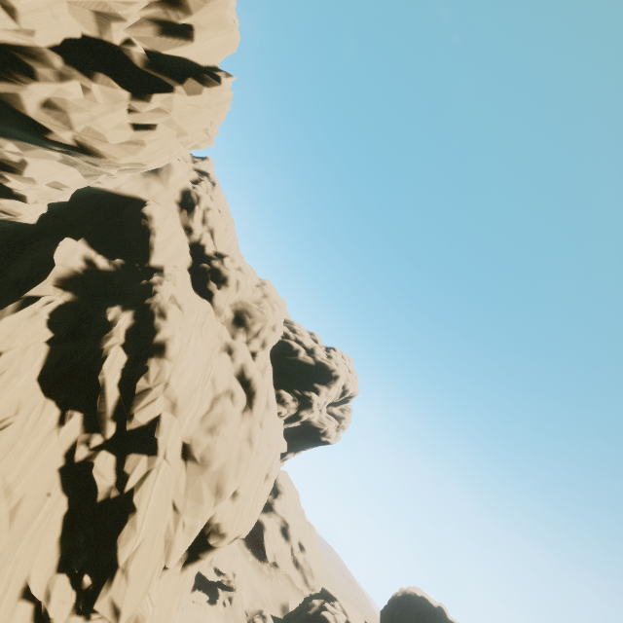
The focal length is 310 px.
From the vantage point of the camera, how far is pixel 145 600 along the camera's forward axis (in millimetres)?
15781

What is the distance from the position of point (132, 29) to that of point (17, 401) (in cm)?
1758

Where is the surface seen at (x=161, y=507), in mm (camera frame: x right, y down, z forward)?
(-8645, 11275, 17906)

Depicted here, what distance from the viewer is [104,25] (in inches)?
475

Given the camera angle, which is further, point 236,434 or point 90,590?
point 236,434

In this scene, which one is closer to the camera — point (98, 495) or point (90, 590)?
point (90, 590)

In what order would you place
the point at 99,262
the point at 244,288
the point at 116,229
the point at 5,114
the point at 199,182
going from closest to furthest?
the point at 5,114, the point at 99,262, the point at 116,229, the point at 244,288, the point at 199,182

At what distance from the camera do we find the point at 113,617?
46.4 ft

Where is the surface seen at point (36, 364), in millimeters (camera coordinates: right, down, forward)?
(-14704, 2837, 16656)

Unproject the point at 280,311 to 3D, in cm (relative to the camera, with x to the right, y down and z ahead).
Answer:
(-383, -6, 3891)

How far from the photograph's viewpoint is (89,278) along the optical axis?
22.8 metres

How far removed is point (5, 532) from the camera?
13125 millimetres

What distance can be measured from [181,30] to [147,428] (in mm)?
20528

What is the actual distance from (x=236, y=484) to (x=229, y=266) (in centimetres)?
2234

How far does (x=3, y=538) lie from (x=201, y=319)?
17.7 metres

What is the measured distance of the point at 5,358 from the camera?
15516 mm

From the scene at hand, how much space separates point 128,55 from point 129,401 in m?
17.6

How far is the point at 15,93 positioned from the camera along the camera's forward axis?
34.5 ft

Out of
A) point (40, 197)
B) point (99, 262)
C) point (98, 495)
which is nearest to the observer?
point (98, 495)

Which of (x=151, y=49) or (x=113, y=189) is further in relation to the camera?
(x=113, y=189)

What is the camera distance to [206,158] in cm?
4956

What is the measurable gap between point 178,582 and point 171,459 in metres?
10.6

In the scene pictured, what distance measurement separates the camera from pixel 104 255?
1000 inches
